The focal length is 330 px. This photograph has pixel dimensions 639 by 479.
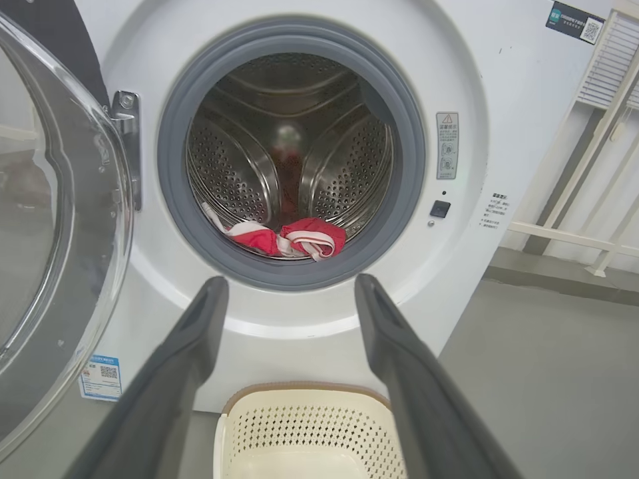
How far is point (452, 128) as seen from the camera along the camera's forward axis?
39.2 centimetres

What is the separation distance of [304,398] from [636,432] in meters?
0.85

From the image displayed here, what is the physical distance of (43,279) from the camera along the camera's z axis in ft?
0.87

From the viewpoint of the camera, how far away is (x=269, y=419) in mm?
538

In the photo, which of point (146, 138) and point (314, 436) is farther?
point (314, 436)

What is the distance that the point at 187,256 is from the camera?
443 mm

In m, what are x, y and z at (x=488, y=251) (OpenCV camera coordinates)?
(0.228, 0.016, 0.457)

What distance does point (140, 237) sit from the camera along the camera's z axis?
1.382 feet

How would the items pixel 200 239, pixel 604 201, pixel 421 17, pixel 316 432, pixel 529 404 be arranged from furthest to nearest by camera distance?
pixel 604 201
pixel 529 404
pixel 316 432
pixel 200 239
pixel 421 17

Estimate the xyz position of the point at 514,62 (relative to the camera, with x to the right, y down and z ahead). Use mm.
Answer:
(211, -192, 357)

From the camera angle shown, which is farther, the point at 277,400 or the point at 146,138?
the point at 277,400

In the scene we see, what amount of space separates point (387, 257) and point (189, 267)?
281 millimetres

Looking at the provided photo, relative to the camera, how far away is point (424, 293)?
482 millimetres

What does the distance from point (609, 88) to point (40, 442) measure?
5.445 feet

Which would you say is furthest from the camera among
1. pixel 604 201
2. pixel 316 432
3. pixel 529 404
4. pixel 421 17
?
pixel 604 201

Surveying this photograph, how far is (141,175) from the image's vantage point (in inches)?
15.04

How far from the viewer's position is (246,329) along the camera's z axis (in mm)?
495

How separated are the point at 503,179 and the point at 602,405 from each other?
2.751ft

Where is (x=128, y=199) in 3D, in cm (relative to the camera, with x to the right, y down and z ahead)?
(-15.0, -3.2, 24.3)

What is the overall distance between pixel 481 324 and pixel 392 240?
79.9 centimetres

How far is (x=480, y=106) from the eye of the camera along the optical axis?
37.4 cm

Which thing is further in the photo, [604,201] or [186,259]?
[604,201]

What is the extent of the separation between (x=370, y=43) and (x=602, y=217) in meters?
1.28
